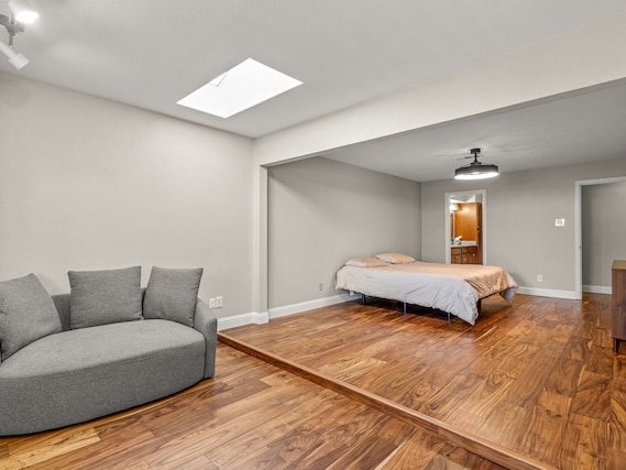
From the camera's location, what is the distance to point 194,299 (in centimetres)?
293

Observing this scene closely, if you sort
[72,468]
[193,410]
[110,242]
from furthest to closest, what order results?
[110,242] → [193,410] → [72,468]

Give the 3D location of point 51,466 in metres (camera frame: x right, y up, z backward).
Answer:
(-1.29, -1.14, -1.70)

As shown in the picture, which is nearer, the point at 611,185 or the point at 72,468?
the point at 72,468

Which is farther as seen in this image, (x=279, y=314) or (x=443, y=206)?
(x=443, y=206)

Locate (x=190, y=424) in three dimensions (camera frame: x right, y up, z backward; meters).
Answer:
(-0.74, -1.15, -2.05)

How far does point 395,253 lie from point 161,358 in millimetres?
4586

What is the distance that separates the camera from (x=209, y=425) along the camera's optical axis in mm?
2031

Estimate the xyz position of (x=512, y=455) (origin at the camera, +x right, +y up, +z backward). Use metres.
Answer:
(0.97, -1.08, -1.59)

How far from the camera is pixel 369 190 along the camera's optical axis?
6.03 metres

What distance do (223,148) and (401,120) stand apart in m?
2.17

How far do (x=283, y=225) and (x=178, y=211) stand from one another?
1438 millimetres

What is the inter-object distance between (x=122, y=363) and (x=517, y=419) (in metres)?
2.47

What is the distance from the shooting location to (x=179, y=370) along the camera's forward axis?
95.6 inches

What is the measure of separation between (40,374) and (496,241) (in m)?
6.77

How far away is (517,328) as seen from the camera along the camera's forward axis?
383 cm

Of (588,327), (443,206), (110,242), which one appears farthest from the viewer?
(443,206)

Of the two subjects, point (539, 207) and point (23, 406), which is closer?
point (23, 406)

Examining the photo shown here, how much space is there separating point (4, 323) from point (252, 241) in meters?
2.45

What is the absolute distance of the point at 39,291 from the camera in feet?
8.34

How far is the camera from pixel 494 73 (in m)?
2.28

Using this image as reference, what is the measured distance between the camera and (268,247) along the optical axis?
14.7ft

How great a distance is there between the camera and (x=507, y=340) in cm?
341
